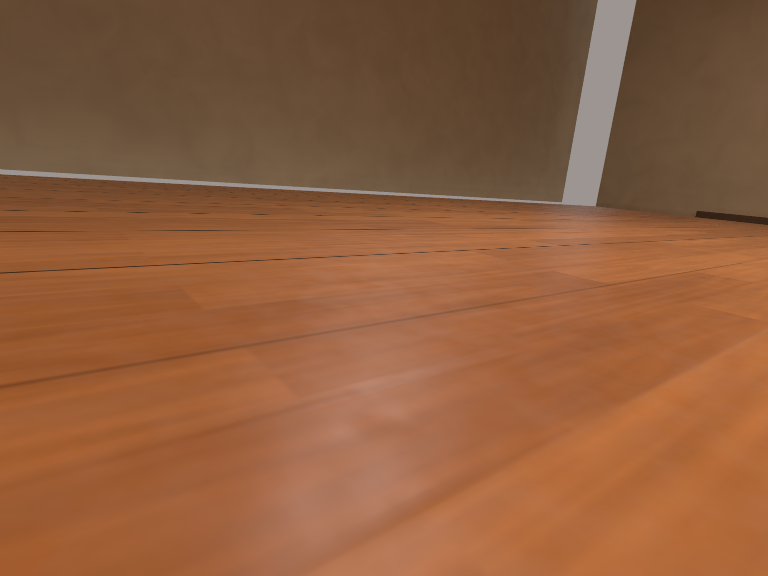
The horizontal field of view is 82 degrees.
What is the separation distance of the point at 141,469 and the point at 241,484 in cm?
5.9

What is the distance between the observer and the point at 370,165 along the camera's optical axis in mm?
4829

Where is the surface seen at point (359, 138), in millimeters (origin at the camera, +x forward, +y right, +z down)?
(4664, -257, -1570)

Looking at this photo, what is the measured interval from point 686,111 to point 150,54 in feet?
19.676

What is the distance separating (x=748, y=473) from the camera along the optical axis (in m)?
0.300

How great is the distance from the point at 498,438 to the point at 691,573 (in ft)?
0.411

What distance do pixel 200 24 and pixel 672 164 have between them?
5657 millimetres

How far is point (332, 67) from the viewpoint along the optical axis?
168.96 inches

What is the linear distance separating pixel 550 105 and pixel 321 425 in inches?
282.31

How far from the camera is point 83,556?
197 millimetres

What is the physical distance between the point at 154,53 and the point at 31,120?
98.7 centimetres

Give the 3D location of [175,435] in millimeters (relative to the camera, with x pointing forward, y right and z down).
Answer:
(288, -135, 96)

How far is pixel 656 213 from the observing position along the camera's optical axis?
5.694m

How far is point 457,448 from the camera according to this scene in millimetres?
300

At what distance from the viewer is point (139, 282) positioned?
626 mm

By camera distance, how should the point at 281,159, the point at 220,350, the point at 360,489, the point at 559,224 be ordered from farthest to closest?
the point at 281,159
the point at 559,224
the point at 220,350
the point at 360,489

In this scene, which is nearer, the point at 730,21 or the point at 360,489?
the point at 360,489

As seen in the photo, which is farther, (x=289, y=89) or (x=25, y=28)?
(x=289, y=89)

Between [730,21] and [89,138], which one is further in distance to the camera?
[730,21]

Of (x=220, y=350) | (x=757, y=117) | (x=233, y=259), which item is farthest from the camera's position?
(x=757, y=117)

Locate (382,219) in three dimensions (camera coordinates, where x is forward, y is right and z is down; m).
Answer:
(1.831, -0.006, -0.282)

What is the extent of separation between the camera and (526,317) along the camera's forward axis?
2.028 feet

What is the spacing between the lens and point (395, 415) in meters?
0.335
